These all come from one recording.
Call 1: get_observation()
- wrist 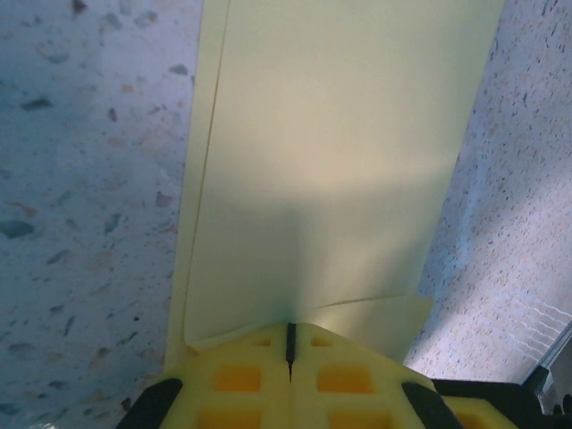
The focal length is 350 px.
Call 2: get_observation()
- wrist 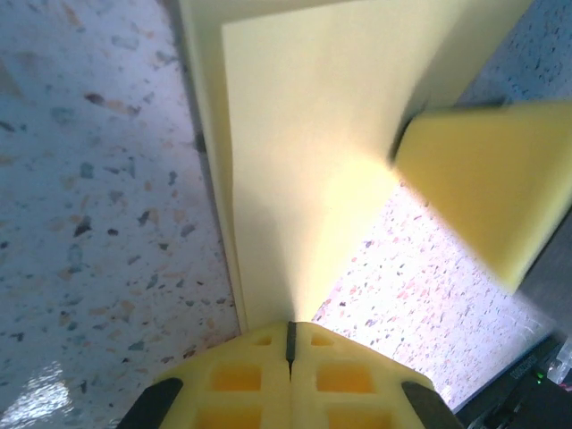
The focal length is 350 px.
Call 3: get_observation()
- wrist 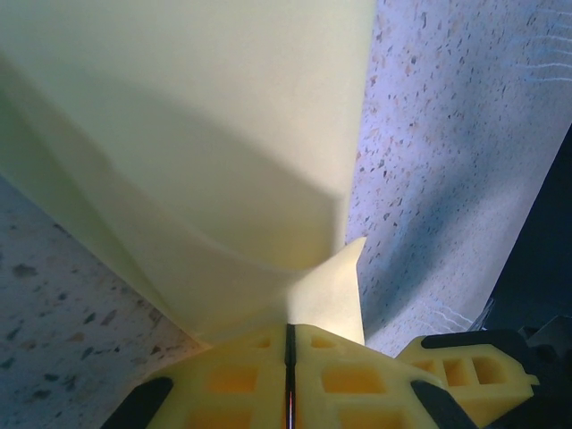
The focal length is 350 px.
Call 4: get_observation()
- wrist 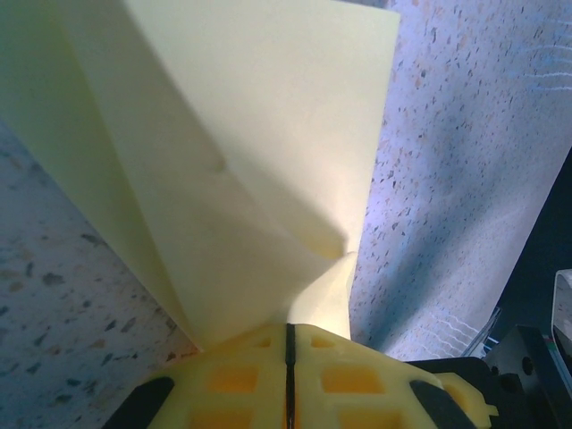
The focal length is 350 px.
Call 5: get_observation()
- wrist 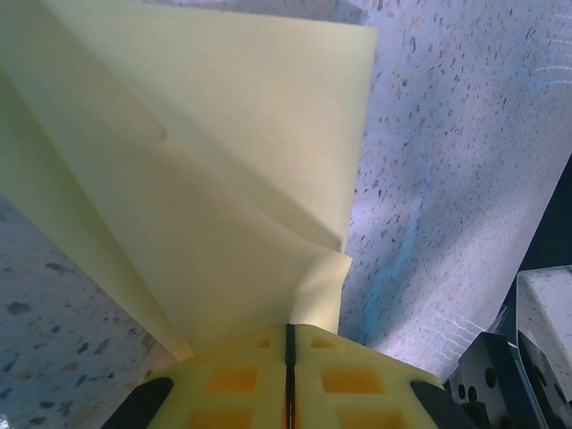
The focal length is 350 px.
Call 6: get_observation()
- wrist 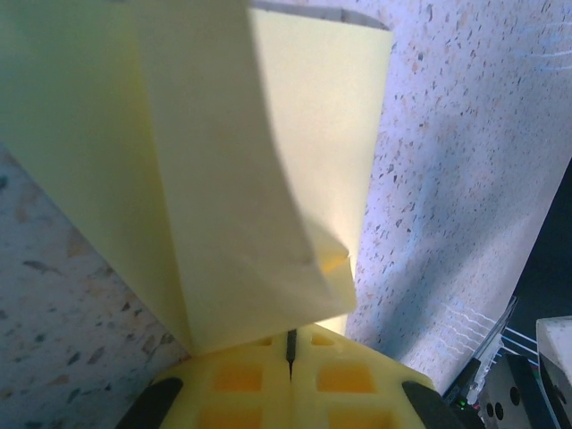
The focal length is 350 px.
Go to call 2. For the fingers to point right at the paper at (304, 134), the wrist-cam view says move up.
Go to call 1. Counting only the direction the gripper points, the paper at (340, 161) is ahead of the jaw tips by 1.5 centimeters.
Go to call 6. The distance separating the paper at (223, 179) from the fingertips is 5.4 centimeters.
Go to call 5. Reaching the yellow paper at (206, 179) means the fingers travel 1.6 centimeters to the left, 4.9 centimeters up and 0.6 centimeters back.
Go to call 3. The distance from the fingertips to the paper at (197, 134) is 6.1 centimeters.
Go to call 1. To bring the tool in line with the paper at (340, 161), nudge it right.
